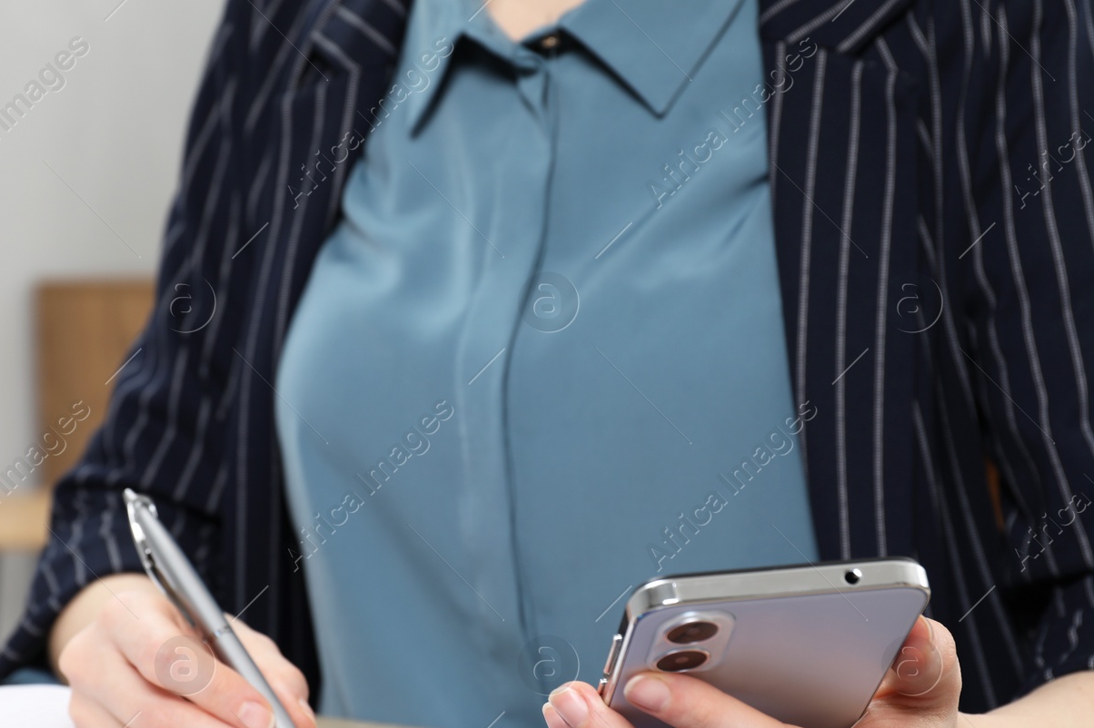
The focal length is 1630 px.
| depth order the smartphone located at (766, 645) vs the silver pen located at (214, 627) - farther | the silver pen |
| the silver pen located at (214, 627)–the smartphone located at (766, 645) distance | 19.2 centimetres |
